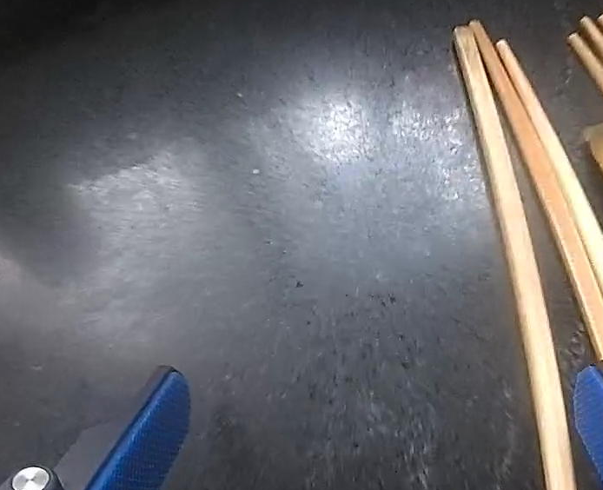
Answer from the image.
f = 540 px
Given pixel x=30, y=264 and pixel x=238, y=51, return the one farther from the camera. Pixel x=238, y=51.
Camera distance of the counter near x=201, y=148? Approx. 6.7 inches.
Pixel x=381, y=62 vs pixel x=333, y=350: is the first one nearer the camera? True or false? False.
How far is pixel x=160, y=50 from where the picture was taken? Approx. 7.6 inches.
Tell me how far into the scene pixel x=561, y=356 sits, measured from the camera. Approx. 5.0 inches.
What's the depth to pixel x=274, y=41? Approx. 7.4 inches.
